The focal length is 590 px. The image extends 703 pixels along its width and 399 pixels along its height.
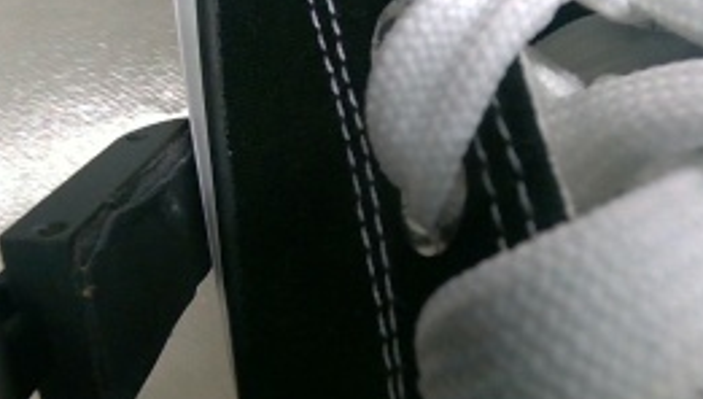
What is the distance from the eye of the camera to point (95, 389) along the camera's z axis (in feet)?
0.25

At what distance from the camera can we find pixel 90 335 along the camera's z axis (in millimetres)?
75

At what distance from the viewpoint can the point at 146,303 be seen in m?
0.09

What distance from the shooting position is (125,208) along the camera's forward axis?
0.261ft

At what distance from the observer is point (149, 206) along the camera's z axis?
84 millimetres

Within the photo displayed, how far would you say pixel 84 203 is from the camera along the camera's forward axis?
8.0cm

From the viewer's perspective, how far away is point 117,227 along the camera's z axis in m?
0.08
